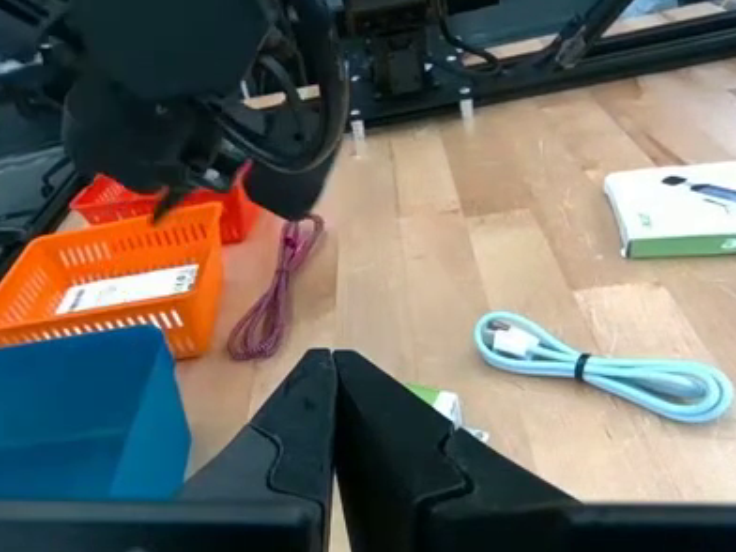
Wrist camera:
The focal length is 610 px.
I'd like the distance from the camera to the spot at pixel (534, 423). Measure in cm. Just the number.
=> 30.1
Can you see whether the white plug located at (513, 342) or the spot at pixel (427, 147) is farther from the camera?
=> spot at pixel (427, 147)
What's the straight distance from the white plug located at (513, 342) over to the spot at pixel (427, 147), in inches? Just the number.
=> 11.3
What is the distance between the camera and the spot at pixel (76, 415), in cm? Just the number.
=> 32.3
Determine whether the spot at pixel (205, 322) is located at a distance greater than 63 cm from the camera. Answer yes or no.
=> no
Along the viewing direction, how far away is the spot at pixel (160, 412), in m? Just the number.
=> 0.273
